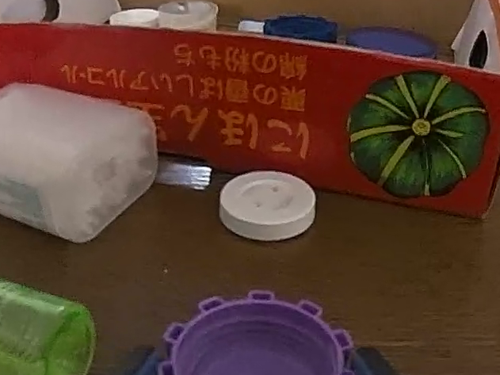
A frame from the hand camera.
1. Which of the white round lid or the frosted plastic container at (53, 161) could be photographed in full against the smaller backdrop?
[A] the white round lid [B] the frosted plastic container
[A]
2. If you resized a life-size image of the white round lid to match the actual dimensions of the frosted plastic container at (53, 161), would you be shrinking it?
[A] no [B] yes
[A]
